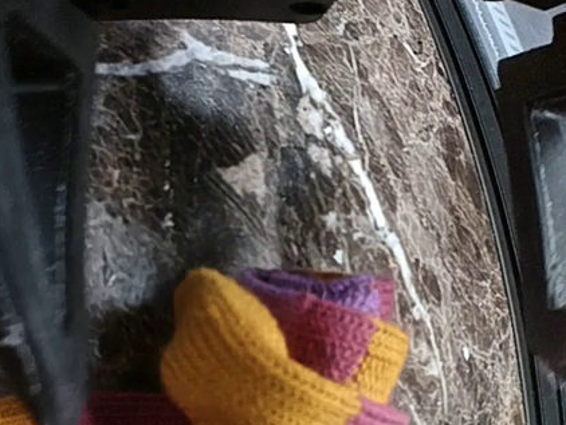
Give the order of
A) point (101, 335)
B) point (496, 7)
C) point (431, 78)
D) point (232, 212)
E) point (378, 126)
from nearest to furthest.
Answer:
point (101, 335) < point (232, 212) < point (378, 126) < point (431, 78) < point (496, 7)

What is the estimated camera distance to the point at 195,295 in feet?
0.223

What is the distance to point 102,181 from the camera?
0.101 metres

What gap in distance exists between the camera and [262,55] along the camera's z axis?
5.58 inches

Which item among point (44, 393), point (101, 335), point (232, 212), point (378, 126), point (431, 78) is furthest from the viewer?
point (431, 78)

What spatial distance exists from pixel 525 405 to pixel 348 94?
158 mm

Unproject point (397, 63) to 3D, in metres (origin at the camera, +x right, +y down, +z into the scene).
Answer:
(0.049, -0.064, 0.187)

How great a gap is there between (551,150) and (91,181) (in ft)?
0.353

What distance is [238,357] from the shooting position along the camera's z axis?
6.0cm

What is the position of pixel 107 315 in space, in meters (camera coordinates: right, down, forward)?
(-0.038, 0.022, 0.093)

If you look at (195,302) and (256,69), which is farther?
(256,69)

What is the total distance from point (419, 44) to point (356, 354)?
0.178 meters

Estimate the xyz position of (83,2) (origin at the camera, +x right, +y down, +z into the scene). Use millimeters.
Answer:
(-37, -40, 75)

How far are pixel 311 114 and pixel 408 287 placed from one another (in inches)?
2.59

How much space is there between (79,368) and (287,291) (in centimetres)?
3.7

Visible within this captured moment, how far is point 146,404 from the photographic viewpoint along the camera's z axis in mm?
79

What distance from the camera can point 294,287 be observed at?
0.255 feet

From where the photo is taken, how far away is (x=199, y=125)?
12.1 cm

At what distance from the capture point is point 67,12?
7.0cm

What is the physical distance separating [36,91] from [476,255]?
6.72 inches

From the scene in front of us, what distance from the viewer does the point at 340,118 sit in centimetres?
15.4

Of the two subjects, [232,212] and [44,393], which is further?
[232,212]

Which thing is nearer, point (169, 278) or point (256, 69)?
point (169, 278)
